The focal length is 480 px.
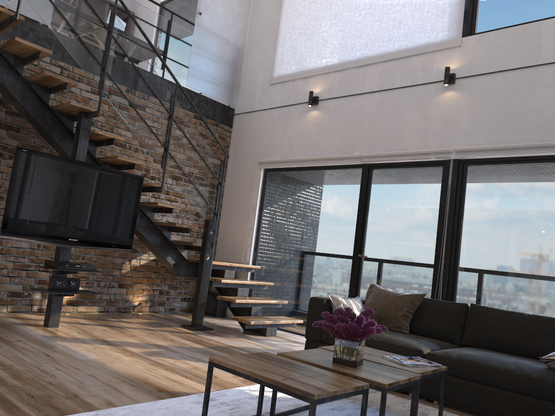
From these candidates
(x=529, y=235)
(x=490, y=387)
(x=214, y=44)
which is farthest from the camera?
(x=214, y=44)

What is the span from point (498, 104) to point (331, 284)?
255cm

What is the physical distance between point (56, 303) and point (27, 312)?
84cm

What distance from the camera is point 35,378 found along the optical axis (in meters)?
2.79

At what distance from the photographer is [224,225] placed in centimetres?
678

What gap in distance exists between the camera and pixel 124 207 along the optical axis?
4.67 metres

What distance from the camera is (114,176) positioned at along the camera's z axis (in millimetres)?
4575

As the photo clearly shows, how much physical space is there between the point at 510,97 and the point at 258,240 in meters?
3.40

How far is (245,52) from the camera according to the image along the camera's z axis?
7.04 meters

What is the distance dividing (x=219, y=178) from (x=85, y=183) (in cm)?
160

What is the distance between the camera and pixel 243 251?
6.45 m

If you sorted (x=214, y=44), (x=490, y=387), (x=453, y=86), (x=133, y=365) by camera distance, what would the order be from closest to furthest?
(x=490, y=387) < (x=133, y=365) < (x=453, y=86) < (x=214, y=44)

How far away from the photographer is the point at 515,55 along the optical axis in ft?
14.7

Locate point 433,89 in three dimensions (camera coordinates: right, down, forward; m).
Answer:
(1.62, -1.30, 4.97)

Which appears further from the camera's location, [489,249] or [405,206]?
[405,206]

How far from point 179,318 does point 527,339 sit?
380 centimetres

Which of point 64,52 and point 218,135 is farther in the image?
point 218,135

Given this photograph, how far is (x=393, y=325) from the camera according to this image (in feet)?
13.5

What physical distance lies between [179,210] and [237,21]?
2.88m

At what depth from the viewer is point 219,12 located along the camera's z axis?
665 cm

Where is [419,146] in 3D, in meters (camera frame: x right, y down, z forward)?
(1.48, -0.71, 4.98)

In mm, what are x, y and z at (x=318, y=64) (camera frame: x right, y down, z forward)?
(516, -1899, 6055)

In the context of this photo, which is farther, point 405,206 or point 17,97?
point 405,206
